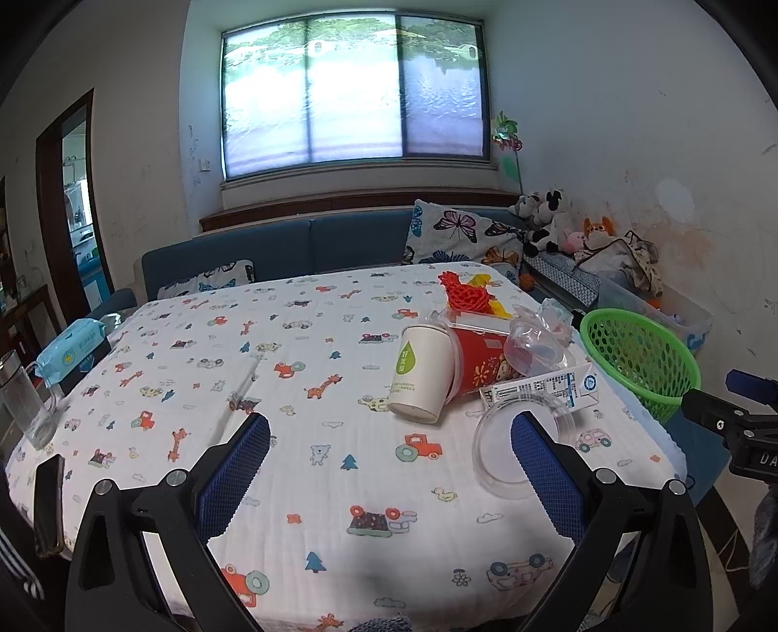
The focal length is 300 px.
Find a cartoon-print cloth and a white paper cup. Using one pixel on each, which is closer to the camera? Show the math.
Cartoon-print cloth: at (358, 521), depth ≈ 20.9 cm
White paper cup: at (422, 378), depth ≈ 28.0 cm
Comparison: 20.9 < 28.0
Answer: cartoon-print cloth
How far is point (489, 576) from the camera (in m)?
0.157
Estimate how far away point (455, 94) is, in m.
1.716
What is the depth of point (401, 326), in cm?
48.5
